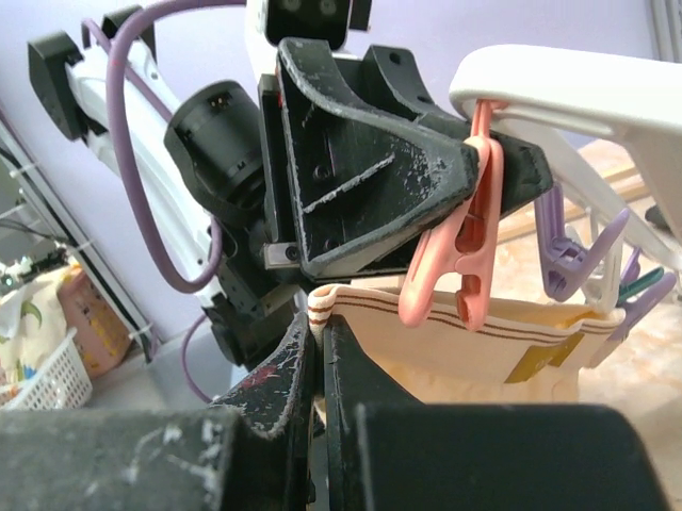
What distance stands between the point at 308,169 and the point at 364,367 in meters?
0.102

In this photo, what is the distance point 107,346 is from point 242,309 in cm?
59.5

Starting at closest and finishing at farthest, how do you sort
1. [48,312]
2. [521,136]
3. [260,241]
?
[521,136], [260,241], [48,312]

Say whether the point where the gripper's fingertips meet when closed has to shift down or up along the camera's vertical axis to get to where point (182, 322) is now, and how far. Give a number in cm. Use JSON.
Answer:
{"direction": "down", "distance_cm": 9.6}

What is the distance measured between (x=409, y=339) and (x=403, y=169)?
0.061 m

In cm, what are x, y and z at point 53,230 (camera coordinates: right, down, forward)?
(-45.2, -3.9, 71.7)

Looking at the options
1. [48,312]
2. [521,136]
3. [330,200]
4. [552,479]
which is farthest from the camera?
[48,312]

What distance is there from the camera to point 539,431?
0.033m

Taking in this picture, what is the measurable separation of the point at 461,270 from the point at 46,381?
27.70 inches

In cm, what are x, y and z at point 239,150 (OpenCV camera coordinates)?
(-5.7, -5.9, 25.9)

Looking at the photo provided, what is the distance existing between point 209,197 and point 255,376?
0.644 ft

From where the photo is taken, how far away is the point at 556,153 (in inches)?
5.74

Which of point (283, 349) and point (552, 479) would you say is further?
point (283, 349)

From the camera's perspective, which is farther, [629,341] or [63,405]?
[63,405]

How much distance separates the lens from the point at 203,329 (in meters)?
0.798

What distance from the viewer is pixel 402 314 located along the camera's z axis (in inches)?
5.39

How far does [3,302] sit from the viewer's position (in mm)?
714

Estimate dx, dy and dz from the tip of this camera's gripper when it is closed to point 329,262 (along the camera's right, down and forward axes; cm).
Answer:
(0.1, -1.9, 1.1)

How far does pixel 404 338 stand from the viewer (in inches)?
6.30

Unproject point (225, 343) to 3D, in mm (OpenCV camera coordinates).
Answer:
(-116, 88, 461)

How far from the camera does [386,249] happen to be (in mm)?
151

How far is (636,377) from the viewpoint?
35.5 centimetres

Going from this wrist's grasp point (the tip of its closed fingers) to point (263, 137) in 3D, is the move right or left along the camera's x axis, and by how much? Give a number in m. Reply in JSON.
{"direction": "left", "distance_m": 0.028}

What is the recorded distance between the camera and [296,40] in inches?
7.47

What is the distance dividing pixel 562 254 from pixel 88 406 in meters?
0.767

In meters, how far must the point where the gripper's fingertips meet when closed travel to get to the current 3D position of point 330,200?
0.043

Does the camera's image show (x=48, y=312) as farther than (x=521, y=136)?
Yes
